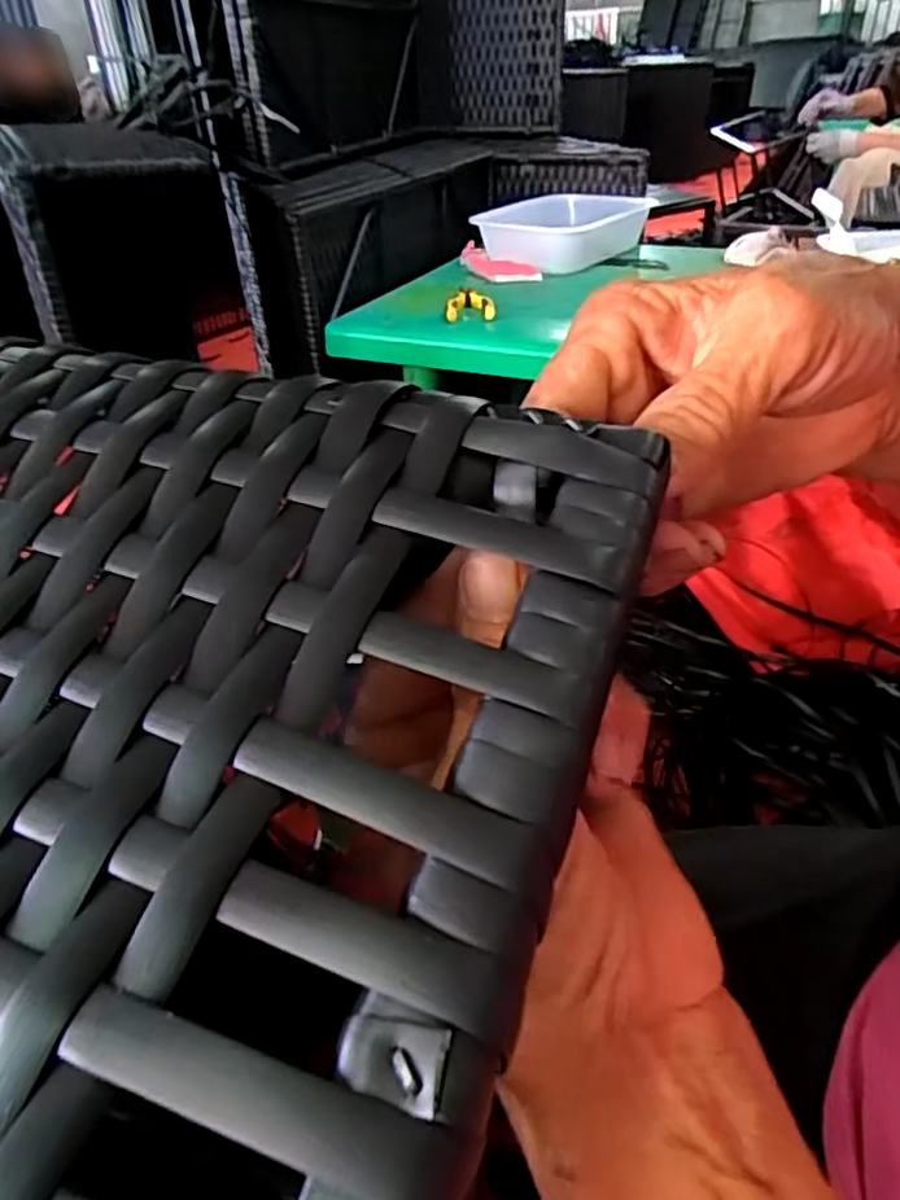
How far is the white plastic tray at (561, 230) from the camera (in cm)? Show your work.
Endpoints: (470, 223), (646, 223)
Actual span ≈ 29.1 cm
Apparent span = 646 − 470 = 176 px
Focal length ≈ 760 px
Distance from the camera = focal length × actual span ÷ apparent span = 760 × 29.1 ÷ 176 = 125.7 cm
